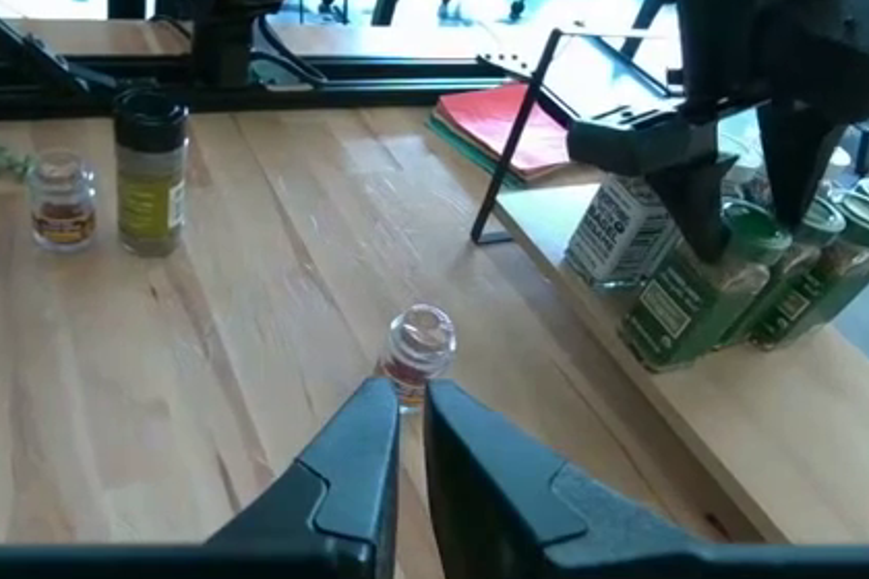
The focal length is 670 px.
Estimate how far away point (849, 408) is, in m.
0.44
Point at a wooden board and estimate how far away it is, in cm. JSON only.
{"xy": [836, 460], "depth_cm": 40.0}
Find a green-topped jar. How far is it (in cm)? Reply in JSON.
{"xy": [822, 224], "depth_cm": 38.0}
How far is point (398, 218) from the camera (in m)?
0.56
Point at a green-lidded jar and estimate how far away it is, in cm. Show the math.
Position in the image: (698, 294)
Edge pixels: (641, 363), (764, 212)
Size in pixels = sqrt((764 - 641)**2 + (363 - 212)**2) = 195 px
Actual size ~ 11.3 cm
Depth = focal length * actual size / size in pixels = 670 * 11.3 / 195 = 38.8 cm
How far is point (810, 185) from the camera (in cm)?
35.7
